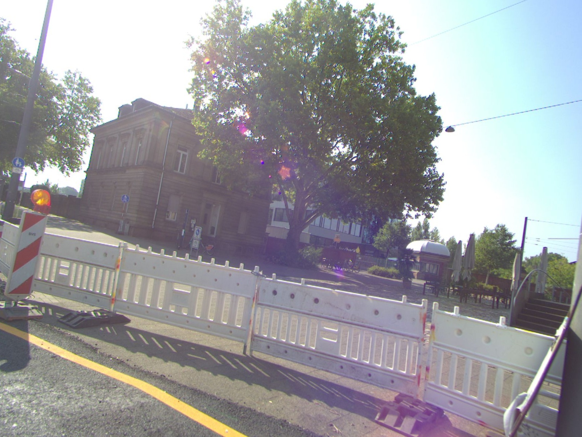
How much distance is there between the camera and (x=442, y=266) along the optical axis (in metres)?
45.5

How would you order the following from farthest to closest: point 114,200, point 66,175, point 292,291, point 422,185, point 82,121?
point 66,175
point 82,121
point 114,200
point 422,185
point 292,291

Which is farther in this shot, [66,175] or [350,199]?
[66,175]

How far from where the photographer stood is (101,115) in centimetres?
4180

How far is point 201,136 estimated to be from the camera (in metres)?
31.0

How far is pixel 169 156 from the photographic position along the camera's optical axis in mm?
29215

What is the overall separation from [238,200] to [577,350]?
28.7m

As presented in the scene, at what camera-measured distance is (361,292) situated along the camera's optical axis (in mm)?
15850

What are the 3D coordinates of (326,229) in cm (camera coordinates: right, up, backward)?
(650, -202, -6458)

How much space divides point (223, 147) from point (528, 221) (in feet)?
122

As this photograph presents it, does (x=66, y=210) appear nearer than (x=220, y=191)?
No

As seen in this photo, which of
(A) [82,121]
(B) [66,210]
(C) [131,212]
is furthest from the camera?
(B) [66,210]

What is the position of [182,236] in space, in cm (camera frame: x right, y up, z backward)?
(-913, -147, -3018)

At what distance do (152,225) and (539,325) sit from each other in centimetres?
2598

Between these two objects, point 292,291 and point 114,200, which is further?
point 114,200

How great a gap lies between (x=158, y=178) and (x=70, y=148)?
73.9 feet

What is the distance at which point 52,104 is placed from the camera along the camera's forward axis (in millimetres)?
38854

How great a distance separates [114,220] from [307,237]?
2056 centimetres

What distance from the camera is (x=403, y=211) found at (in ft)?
93.3

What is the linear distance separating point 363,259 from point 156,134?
27.8 m

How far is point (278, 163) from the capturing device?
27.2m

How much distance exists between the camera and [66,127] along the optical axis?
3790cm

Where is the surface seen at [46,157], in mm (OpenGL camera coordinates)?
(-28728, 6820, -42846)
